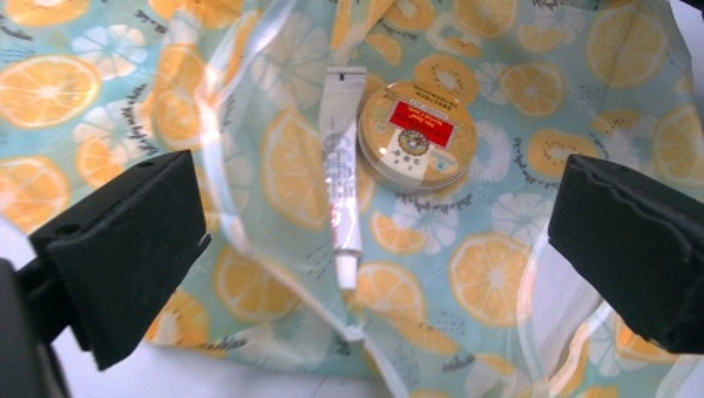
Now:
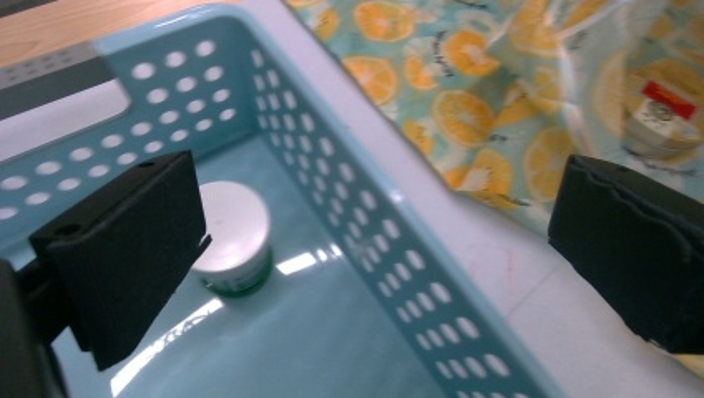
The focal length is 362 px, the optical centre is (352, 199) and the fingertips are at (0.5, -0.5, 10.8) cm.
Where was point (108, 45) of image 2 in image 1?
out of view
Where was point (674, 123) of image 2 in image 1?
[430, 155]
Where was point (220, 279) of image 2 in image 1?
out of view
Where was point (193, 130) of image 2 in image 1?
out of view
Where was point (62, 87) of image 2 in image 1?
out of view
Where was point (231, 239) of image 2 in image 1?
out of view
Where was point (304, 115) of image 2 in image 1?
out of view
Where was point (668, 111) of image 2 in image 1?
[422, 141]
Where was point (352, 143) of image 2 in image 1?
out of view
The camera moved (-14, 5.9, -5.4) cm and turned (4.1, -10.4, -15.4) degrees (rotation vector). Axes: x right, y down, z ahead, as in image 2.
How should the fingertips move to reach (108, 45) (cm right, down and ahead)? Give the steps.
Same point in image 1: out of view, so can't triangulate
Depth ≈ 15.1 cm
Right of the camera = (x − centre x) × depth ÷ focal length = (108 − 352) × 15.1 ÷ 362 = -10.2 cm
Down from the camera = (y − centre y) × depth ÷ focal length = (45 − 199) × 15.1 ÷ 362 = -6.4 cm
From the fingertips = (right, down, depth) − fingertips = (-10.2, -6.4, 15.1) − (0.5, -0.5, 10.8) = (-10.7, -5.9, 4.3) cm
Is that point where the fingertips would close? no
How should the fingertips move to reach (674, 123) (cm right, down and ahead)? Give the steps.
Same point in image 1: (430, 155)
Lens distortion: small
Without the rotation = (430, 155) rotated by (-4.1, 10.4, 15.4) degrees = (507, 212)
Shift in x = 507 − 674 = -167 px
Pixels from centre = 507 − 352 = 155 px
Depth = (focal length × move right − pixels from centre × move ahead) ÷ shift = (362 × (-14) − 155 × (-5.4)) ÷ (-167) = (-5068 − (-837)) ÷ (-167) = -4231 ÷ (-167) = 25.3 cm
Right of the camera ≈ 22.8 cm
Down from the camera ≈ -5.4 cm
From the fingertips = (right, down, depth) − fingertips = (22.8, -5.4, 25.3) − (0.5, -0.5, 10.8) = (22.3, -4.9, 14.5) cm
Is that point where the fingertips would close? no
